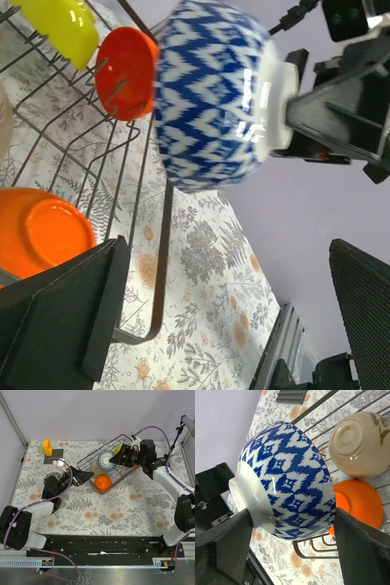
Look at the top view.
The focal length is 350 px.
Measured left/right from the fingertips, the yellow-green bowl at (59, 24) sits 16.3 centimeters left.
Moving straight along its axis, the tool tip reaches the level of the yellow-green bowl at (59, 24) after 26.1 centimeters.
